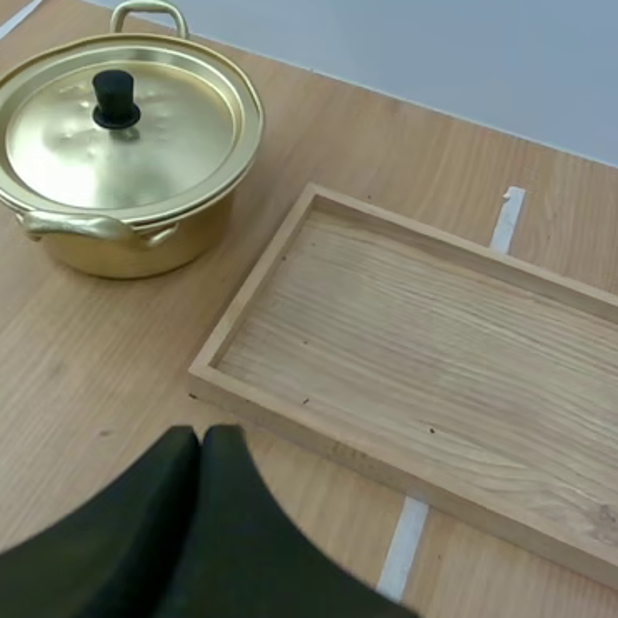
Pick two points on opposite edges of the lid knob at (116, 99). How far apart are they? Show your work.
Actual size: about 3.2 cm
Opposite edges: (116, 70), (116, 129)
Apparent size = 129 - 70 = 59 px
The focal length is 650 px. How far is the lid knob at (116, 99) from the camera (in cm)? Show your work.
Distance = focal length * actual size / apparent size = 650 * 3.2 / 59 = 35.3 cm
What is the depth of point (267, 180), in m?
0.456
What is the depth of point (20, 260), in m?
0.401
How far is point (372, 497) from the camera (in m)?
0.322
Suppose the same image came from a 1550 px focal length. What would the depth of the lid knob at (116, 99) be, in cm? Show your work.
Distance = focal length * actual size / apparent size = 1550 * 3.2 / 59 = 84.1 cm
